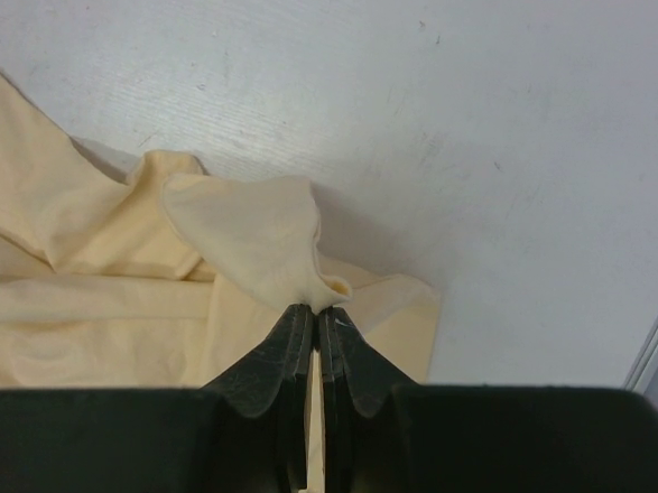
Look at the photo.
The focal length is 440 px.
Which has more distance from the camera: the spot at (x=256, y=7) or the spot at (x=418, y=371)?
The spot at (x=418, y=371) is the farther one.

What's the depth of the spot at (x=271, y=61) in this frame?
The camera is 327 millimetres from the spot at (x=271, y=61).

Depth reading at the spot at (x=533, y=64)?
About 334 millimetres from the camera.

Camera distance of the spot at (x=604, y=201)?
Its depth is about 354 millimetres.

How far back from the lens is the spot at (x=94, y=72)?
324 millimetres or so.

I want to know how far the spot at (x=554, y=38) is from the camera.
331 millimetres.

